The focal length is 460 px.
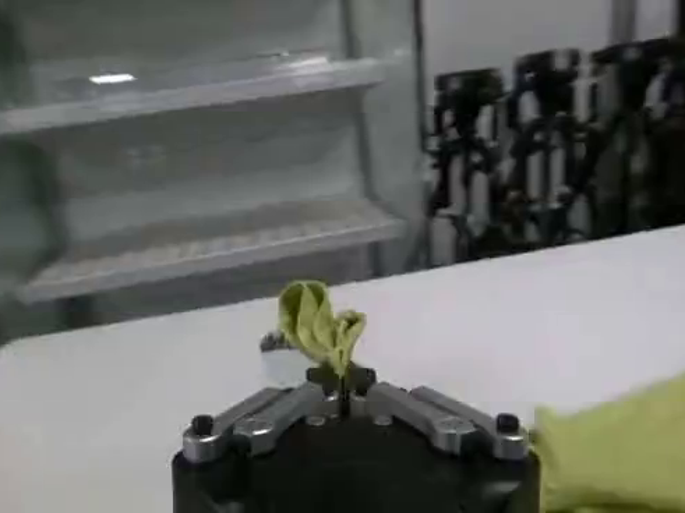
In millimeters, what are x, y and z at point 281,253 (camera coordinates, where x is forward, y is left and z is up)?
(1080, 146, 8)

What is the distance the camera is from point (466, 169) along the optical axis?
1.232m

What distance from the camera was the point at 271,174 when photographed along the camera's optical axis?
1.391m

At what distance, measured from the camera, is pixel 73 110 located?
901mm

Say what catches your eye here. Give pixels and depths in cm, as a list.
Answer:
- shirt (653, 443): 33.0 cm

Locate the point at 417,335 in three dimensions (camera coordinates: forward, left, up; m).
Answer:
(0.509, -0.081, -0.086)

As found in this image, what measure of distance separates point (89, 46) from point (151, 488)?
126.5 cm

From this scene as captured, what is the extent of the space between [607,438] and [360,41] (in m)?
1.146

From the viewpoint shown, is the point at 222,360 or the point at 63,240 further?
the point at 63,240

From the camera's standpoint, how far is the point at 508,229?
1.372 meters

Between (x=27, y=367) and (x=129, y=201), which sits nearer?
(x=27, y=367)

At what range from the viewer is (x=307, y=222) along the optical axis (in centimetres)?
122.4

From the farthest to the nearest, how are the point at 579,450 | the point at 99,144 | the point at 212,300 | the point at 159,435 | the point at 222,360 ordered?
the point at 212,300 → the point at 99,144 → the point at 222,360 → the point at 159,435 → the point at 579,450

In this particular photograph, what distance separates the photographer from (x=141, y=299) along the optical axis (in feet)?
4.496

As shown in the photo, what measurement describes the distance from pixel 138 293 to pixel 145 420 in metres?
1.053

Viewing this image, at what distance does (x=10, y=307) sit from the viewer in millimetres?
956

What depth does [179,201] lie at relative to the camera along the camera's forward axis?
1.347 meters

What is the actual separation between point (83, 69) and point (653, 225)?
1.623 meters
